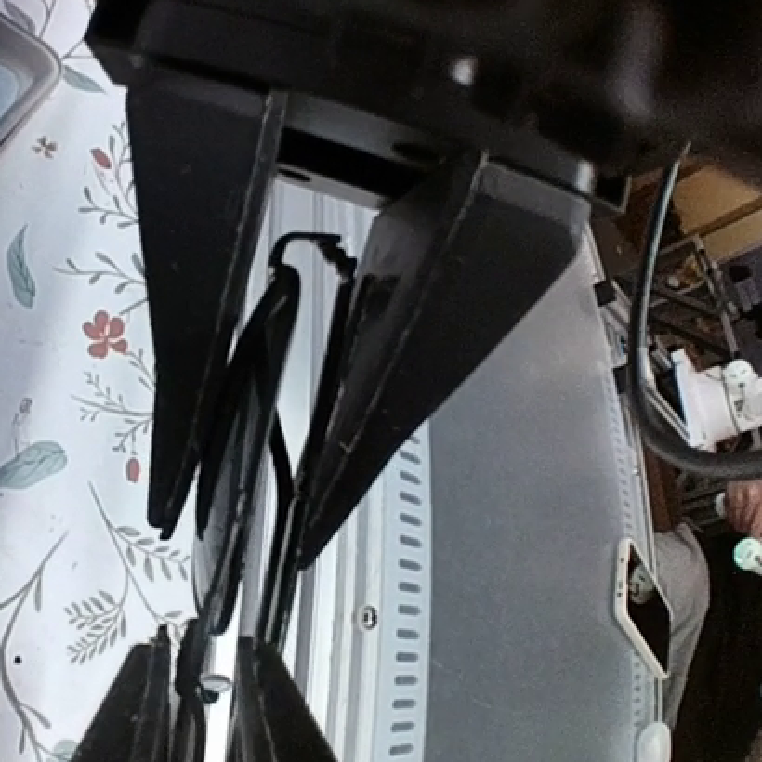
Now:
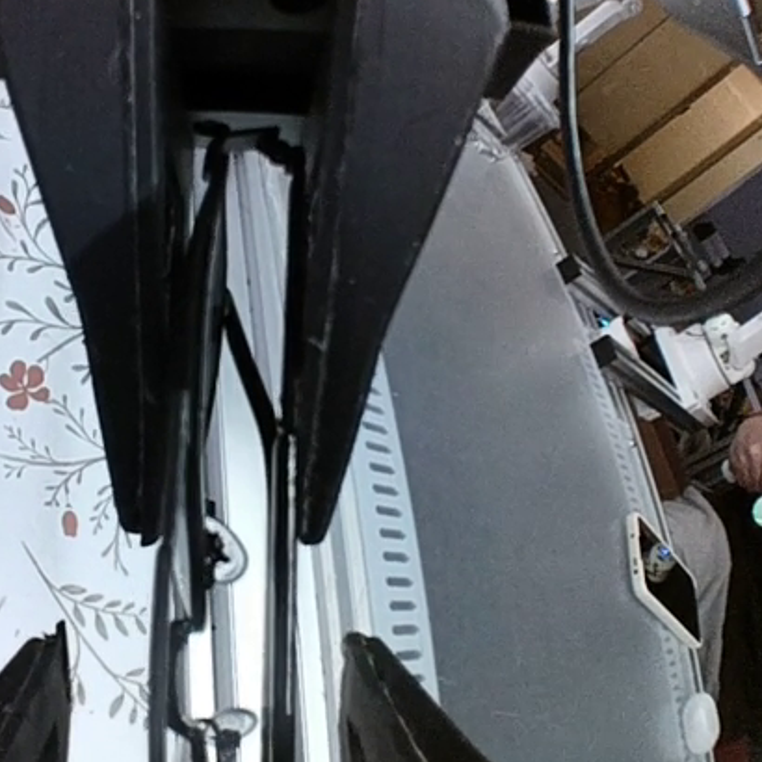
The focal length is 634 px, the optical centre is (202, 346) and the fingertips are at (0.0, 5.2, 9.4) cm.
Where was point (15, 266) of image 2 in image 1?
[107, 220]
